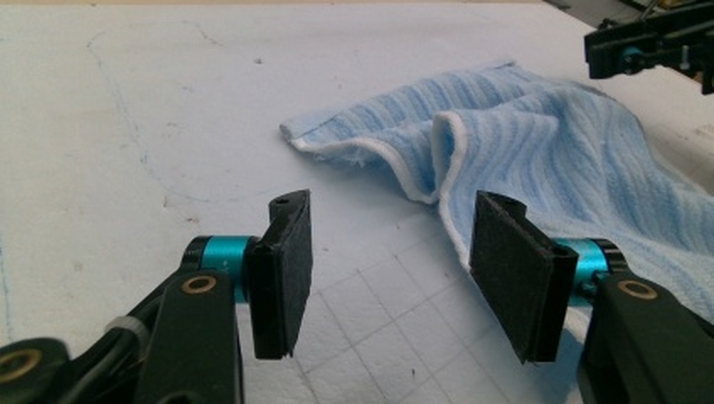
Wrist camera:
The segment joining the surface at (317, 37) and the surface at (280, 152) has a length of 15.0 cm.
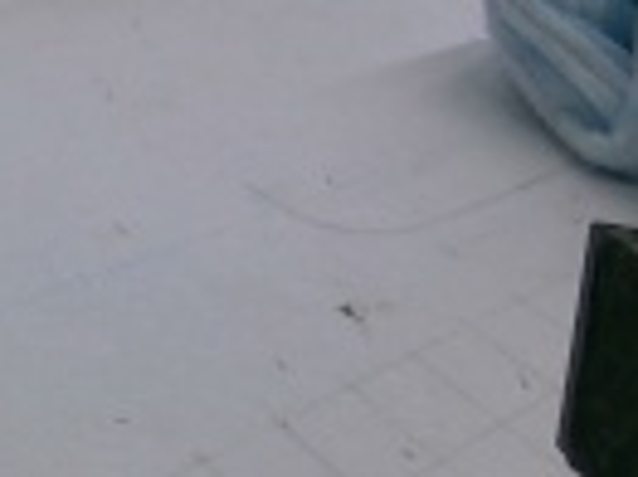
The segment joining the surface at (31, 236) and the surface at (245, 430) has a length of 7.6 cm.
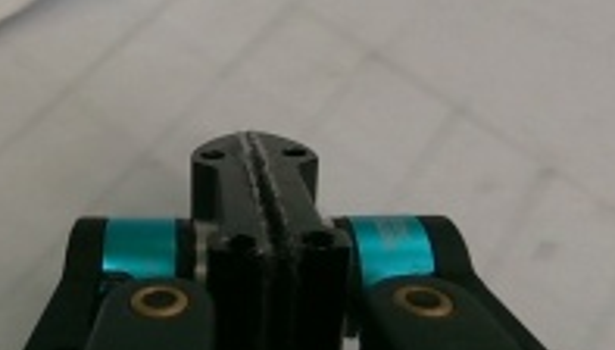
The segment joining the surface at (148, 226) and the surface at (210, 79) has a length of 5.4 cm.
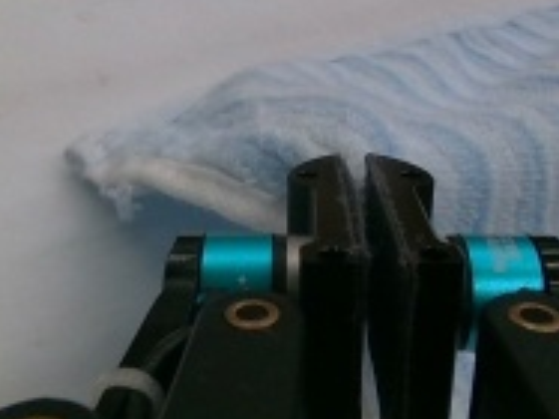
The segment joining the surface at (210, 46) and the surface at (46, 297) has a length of 11.0 cm.
